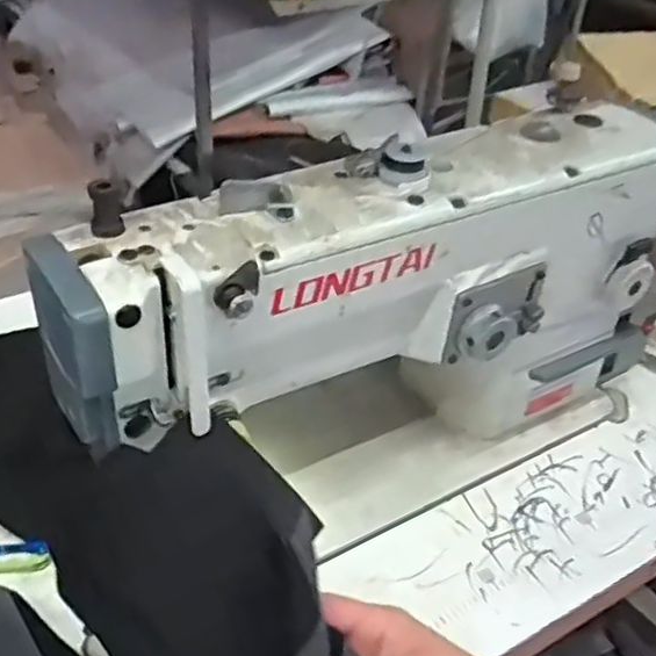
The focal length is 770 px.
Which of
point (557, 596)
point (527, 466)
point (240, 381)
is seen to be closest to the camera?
point (240, 381)

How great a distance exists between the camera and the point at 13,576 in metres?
0.493

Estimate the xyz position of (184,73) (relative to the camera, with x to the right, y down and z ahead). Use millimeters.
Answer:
(-286, -497, 1559)

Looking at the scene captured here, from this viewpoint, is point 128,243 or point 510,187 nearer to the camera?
point 128,243

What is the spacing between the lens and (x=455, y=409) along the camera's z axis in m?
0.642

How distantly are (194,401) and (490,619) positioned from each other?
0.256m

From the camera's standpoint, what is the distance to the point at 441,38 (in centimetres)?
169.0

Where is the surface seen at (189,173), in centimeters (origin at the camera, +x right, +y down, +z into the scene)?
(-29.0, -31.8, 162.8)

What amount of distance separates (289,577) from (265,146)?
1.429m

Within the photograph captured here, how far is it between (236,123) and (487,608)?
1.327 metres

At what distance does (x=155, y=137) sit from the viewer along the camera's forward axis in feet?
5.308

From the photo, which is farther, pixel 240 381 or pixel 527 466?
pixel 527 466

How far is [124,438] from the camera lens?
1.390ft

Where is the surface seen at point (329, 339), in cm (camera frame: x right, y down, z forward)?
(0.0, 0.8, 47.0)

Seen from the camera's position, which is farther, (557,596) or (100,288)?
(557,596)

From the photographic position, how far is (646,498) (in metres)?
0.592

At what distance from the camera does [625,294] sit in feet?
1.935

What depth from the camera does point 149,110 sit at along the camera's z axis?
1625mm

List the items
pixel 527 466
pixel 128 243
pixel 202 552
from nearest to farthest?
pixel 202 552, pixel 128 243, pixel 527 466

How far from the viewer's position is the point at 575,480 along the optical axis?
0.604 meters

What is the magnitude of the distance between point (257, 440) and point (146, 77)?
125.2cm

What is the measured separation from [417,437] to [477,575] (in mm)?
135

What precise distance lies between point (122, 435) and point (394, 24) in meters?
1.485
